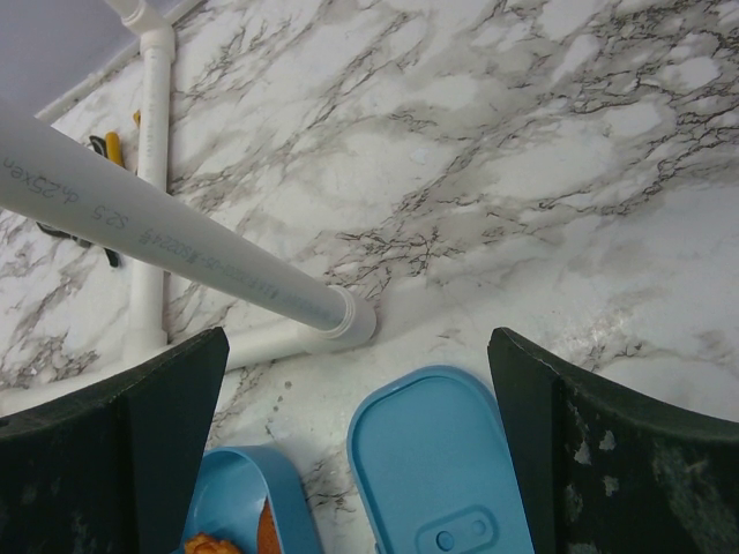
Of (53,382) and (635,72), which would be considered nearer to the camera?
(635,72)

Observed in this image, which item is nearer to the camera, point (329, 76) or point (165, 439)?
point (165, 439)

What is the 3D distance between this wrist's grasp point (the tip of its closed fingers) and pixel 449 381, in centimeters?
14.6

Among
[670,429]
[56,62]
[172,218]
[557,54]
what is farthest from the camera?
[56,62]

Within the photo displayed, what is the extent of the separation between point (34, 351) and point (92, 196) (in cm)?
43.1

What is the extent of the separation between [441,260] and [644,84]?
0.170m

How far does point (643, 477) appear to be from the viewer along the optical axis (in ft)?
0.207

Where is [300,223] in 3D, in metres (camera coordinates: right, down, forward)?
(-0.058, -0.046, 0.363)

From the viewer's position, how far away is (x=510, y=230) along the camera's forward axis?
0.968 ft

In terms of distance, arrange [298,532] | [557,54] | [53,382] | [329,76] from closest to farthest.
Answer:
[298,532]
[557,54]
[329,76]
[53,382]

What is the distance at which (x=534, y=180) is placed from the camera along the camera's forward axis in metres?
0.298

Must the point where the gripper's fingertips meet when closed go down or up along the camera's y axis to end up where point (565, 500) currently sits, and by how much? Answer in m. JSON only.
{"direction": "down", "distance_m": 0.025}

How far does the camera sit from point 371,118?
363 millimetres

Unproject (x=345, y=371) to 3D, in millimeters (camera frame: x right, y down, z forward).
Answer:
(-19, 63, 314)

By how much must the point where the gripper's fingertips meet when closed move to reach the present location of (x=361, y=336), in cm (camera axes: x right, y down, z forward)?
(-0.1, 1.7, 14.4)

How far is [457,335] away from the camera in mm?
291

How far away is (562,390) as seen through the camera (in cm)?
9.1

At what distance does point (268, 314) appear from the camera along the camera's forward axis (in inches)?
13.82

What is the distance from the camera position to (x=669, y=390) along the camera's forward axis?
0.783 ft

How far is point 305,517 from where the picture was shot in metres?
0.284

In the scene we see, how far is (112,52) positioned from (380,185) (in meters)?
0.431

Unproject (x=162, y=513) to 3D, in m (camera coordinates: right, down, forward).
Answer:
(-0.049, 0.054, 0.105)

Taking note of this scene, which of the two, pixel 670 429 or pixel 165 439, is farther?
pixel 165 439

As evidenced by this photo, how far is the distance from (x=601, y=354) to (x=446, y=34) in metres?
0.268

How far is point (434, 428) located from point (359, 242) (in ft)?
0.464

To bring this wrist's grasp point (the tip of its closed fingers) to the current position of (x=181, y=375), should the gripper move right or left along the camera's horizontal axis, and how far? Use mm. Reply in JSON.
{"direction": "left", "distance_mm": 43}

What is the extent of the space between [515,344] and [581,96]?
0.811 ft
